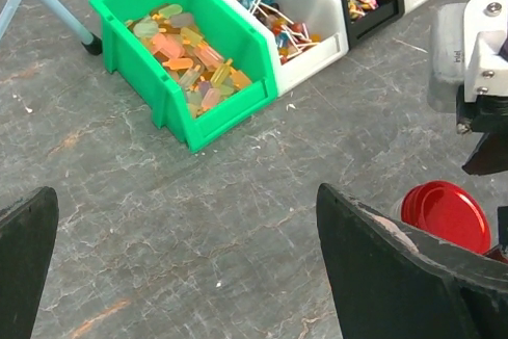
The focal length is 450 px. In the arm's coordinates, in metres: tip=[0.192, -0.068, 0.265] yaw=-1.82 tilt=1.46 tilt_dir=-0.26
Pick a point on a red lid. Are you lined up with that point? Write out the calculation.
Red lid: pixel (438, 208)
Spot straight below the gripper: (150, 336)
Offset right in the picture ≈ 0.198 m
Offset up in the picture ≈ 0.066 m
Picture right, in the arm's axes = (cos(yaw), sin(yaw)) = (cos(-1.82), sin(-1.82)) = (-0.247, -0.969)
Picture up, in the arm's axes = (-sin(yaw), cos(yaw)) = (0.969, -0.247)
Move = offset right · picture right + offset up · picture up = 0.198 · (-0.247, -0.969) + 0.066 · (0.969, -0.247) = (0.015, -0.208) m
Goal = tip + move = (0.192, -0.068) + (0.015, -0.208) = (0.207, -0.276) m
Distance to move = √(0.015² + (-0.208)²) = 0.209 m
Lined up (within 0.02 m)? 0.209 ≥ 0.02, so no
